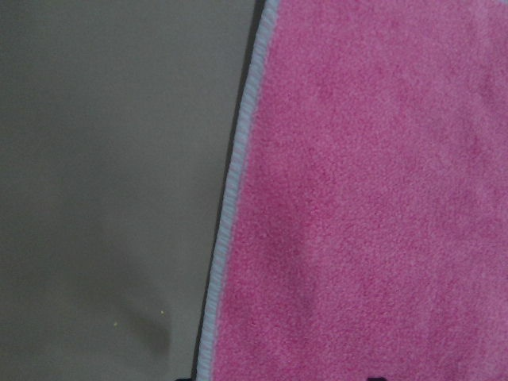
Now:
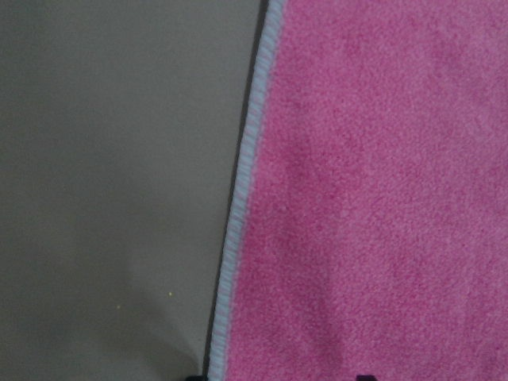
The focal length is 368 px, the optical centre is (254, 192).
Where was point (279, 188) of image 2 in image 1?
[261, 217]
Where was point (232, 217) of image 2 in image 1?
[219, 244]
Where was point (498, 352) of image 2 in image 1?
[459, 363]
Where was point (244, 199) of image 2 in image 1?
[228, 227]
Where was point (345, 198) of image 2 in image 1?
[320, 225]
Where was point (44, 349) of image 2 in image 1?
[48, 363]
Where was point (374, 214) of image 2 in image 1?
[345, 240]
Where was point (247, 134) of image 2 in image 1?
[231, 170]
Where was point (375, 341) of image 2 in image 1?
[347, 354]
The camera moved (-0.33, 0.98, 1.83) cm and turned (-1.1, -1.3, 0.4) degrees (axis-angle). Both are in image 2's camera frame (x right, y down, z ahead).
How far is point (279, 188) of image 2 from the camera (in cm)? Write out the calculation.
In image 1: (261, 217)
Lens distortion: small
Without the rotation = (261, 217) rotated by (1.1, 1.3, -0.4) degrees = (269, 210)
Parallax in y = 210 − 188 = 22 px
Pixels from centre = 210 − 192 = 18 px
Depth = (focal length × move down − pixels from centre × move ahead) / parallax = (368 × 0.98 − 18 × 1.83) / 22 = (360.64 − 32.94) / 22 = 327.7 / 22 = 14.9 cm
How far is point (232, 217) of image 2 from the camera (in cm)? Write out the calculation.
In image 1: (219, 244)
Lens distortion: small
Without the rotation = (219, 244) rotated by (1.1, 1.3, -0.4) degrees = (228, 237)
Parallax in y = 237 − 217 = 20 px
Pixels from centre = 237 − 192 = 45 px
Depth = (focal length × move down − pixels from centre × move ahead) / parallax = (368 × 0.98 − 45 × 1.83) / 20 = (360.64 − 82.35) / 20 = 278.29 / 20 = 13.9 cm
